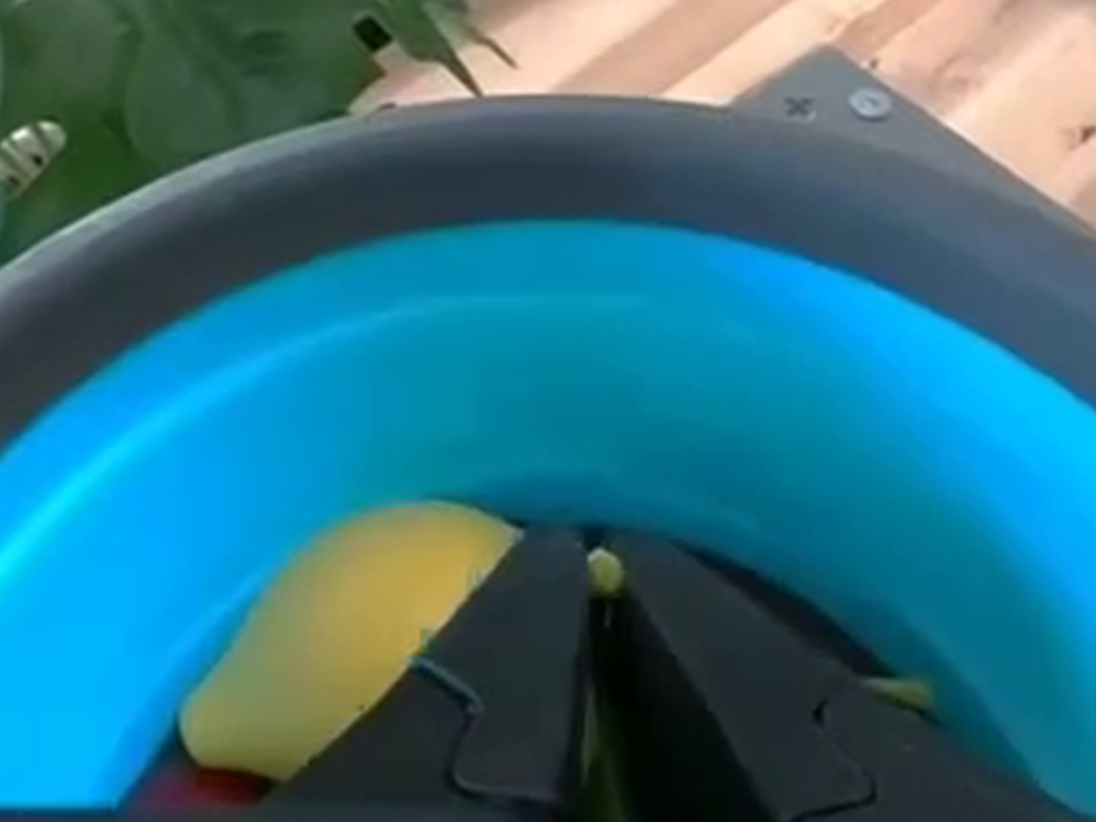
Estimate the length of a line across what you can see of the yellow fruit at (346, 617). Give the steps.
Real size ≈ 5.1 cm
Edges: (214, 769), (444, 505)
Apparent size = √((444 - 214)² + (769 - 505)²) = 350 px
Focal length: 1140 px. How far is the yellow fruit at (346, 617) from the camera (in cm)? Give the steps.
Distance from the camera = focal length × real size / apparent size = 1140 × 5.1 / 350 = 16.6 cm
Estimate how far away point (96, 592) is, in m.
0.157
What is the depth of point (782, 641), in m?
0.079
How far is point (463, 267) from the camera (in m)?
0.166
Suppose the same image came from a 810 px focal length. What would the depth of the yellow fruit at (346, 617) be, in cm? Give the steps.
Distance from the camera = focal length × real size / apparent size = 810 × 5.1 / 350 = 11.8 cm
